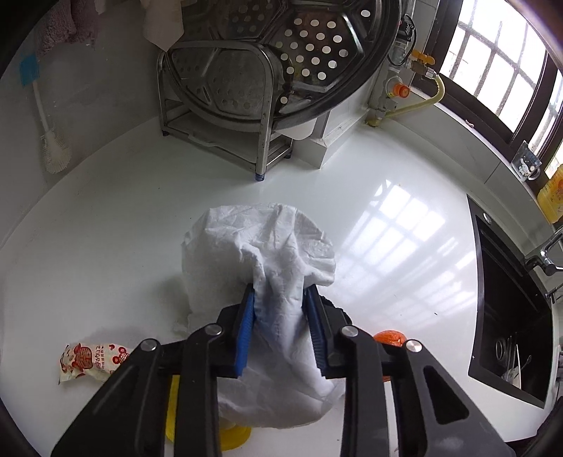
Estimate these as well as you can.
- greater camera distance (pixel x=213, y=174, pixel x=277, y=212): pixel x=213, y=174
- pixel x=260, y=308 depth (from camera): 10.7 cm
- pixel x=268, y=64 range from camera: 15.7 cm
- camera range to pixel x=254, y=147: 26.3 cm
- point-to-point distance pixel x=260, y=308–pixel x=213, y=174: 21.3 cm
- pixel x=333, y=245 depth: 23.0 cm
